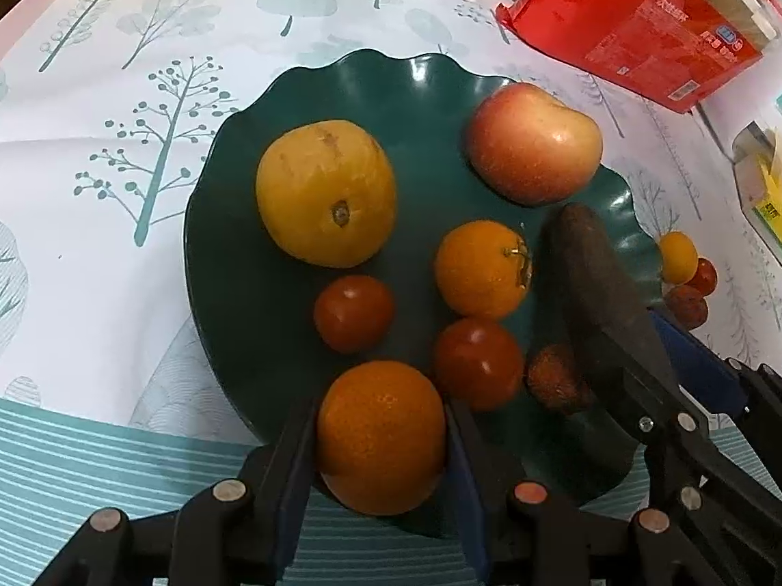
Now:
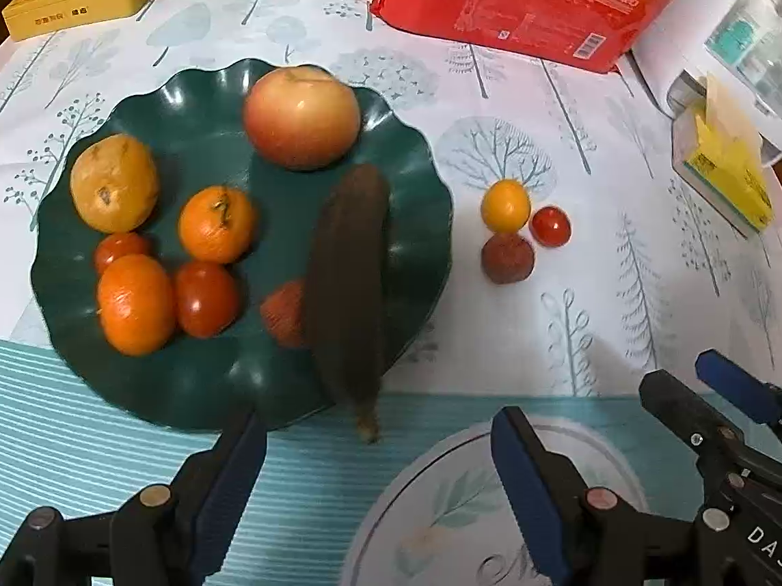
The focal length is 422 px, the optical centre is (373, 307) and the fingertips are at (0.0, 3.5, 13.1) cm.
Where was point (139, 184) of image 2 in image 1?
[388, 205]
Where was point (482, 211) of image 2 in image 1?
[661, 261]
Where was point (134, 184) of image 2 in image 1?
[385, 203]
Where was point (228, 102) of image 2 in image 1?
[424, 102]
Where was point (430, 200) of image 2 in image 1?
[644, 251]
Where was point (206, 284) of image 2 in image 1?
[490, 349]
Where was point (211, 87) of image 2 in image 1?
[397, 77]
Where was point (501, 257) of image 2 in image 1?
[688, 310]
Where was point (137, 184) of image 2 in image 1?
[387, 204]
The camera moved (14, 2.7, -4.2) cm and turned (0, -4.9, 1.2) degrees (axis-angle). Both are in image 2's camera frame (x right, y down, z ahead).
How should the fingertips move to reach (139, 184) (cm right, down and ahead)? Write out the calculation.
Match in image 1: (388, 205)
Lens distortion: too large to triangulate
Estimated depth ≈ 19.1 cm
Right of the camera ≈ -12.4 cm
Down from the camera ≈ -6.5 cm
Offset = (right, down, depth) - fingertips = (-12.4, -6.5, 19.1) - (0.0, 3.5, 13.1) = (-12.4, -10.0, 6.0) cm
Between the fingers? no
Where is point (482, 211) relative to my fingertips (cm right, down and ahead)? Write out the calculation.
Match in image 1: (661, 261)
Lens distortion: too large to triangulate
Estimated depth ≈ 25.8 cm
Right of the camera ≈ 7.0 cm
Down from the camera ≈ -6.1 cm
Offset = (right, down, depth) - fingertips = (7.0, -6.1, 25.8) - (0.0, 3.5, 13.1) = (7.0, -9.6, 12.7) cm
Between the fingers? no
